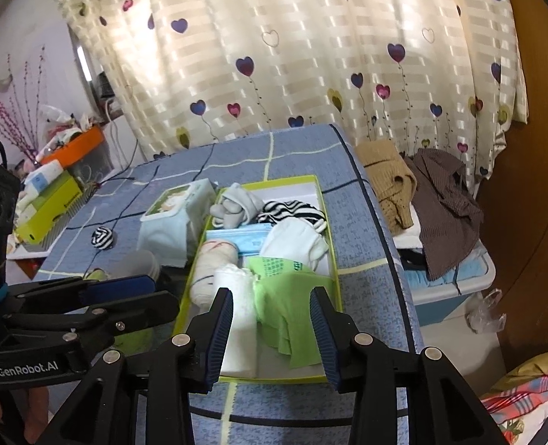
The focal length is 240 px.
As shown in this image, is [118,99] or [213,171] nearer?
[213,171]

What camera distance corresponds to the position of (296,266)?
21.2 cm

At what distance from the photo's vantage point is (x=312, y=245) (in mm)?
233

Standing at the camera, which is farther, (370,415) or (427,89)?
(427,89)

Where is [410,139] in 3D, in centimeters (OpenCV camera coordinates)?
(47.5, -29.4, 70.1)

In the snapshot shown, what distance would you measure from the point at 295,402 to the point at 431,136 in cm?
87.8

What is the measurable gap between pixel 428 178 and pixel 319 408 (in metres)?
0.733

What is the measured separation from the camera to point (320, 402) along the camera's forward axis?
0.503 feet

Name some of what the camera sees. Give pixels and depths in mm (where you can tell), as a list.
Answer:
- green cloth (290, 310): 185 mm
- shallow yellow-green box (331, 240)
- white rolled towel (239, 310): 195 mm

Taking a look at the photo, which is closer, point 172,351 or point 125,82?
point 172,351

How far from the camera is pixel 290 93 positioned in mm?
612

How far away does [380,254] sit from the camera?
0.812 ft

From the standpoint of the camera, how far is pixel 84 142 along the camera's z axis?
64.1 centimetres

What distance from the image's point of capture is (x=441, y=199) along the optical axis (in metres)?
0.578

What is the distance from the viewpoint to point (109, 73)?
496 millimetres

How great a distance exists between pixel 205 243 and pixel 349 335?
0.219 m

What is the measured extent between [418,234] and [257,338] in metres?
0.534

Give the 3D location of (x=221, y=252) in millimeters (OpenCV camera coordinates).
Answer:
(-56, 33, 251)
